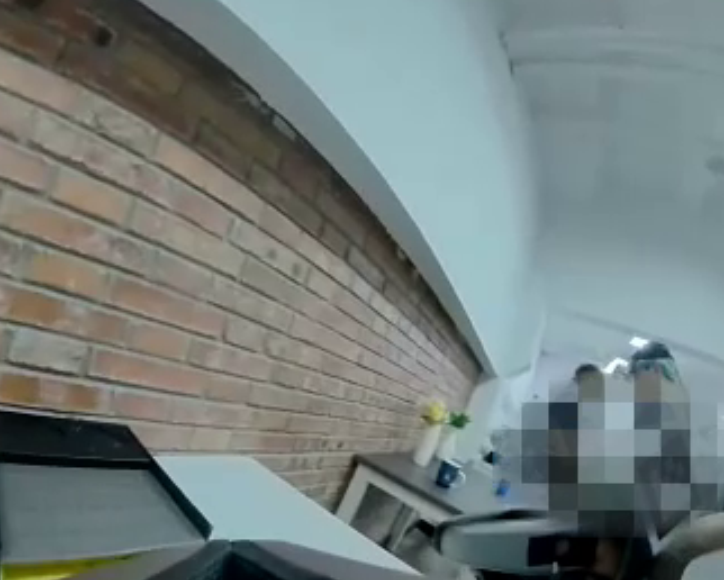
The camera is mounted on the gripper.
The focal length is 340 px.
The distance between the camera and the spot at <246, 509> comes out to 45 centimetres.
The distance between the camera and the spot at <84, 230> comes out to 36 centimetres.
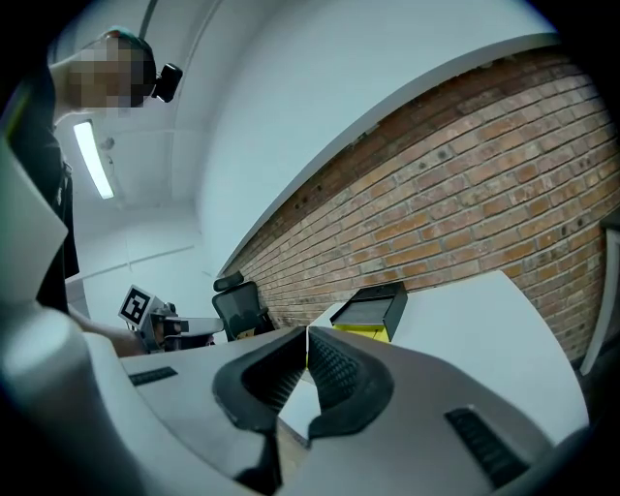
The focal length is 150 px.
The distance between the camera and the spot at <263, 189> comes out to 81 centimetres.
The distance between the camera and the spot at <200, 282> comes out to 215 centimetres.
